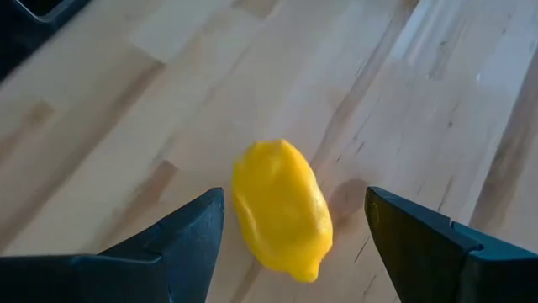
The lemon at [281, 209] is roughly 3.9 centimeters across.
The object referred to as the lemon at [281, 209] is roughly 7.0 centimeters long.
